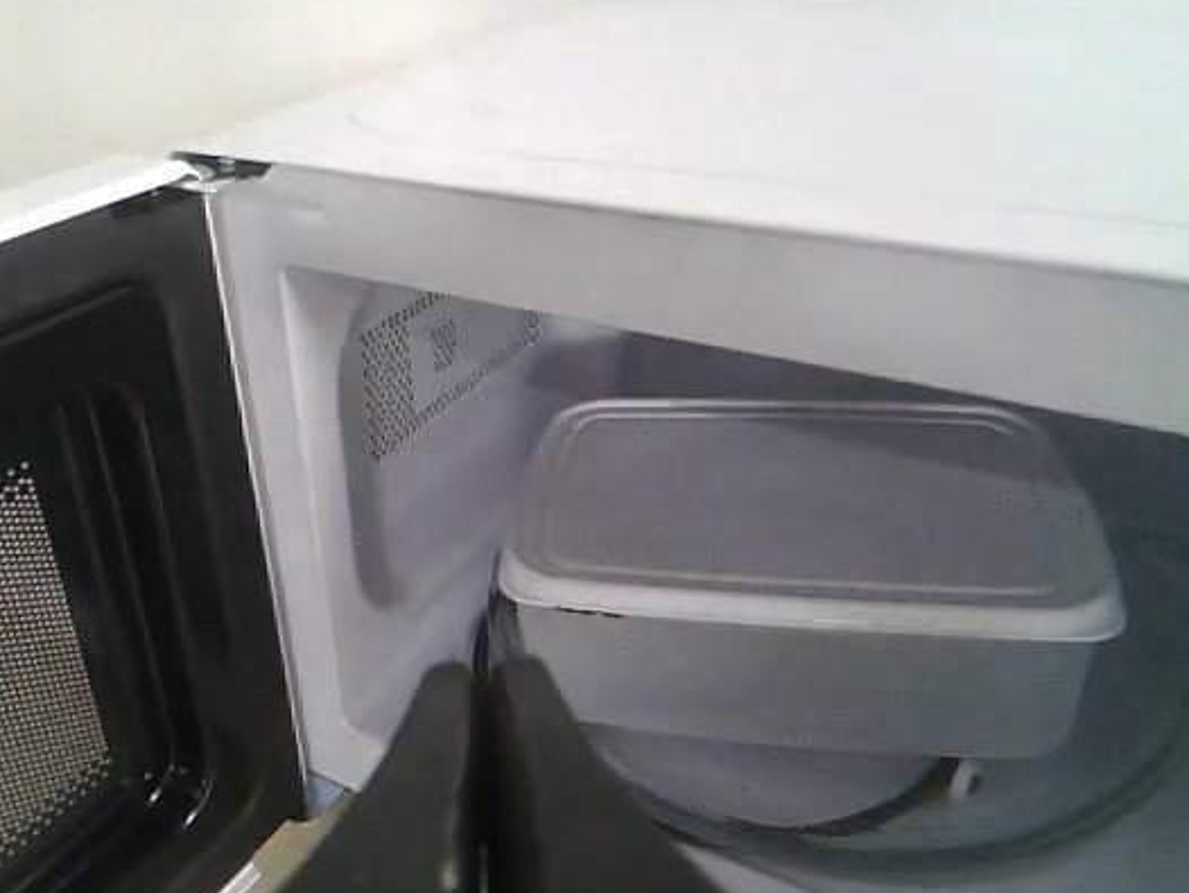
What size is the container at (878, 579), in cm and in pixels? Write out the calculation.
Actual span ≈ 18.5 cm
Opposite edges: (500, 573), (1117, 583)
Span in pixels = √((1117 − 500)² + (583 − 573)²) = 617 px
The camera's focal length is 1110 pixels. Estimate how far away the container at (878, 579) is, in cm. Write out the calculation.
Distance = focal length × actual span ÷ span in pixels = 1110 × 18.5 ÷ 617 = 33.3 cm
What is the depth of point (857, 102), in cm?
32.5
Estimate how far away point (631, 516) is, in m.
0.39
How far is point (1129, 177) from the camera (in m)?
0.25
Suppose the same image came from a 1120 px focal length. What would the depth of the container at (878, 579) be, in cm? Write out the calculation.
Distance = focal length × actual span ÷ span in pixels = 1120 × 18.5 ÷ 617 = 33.6 cm
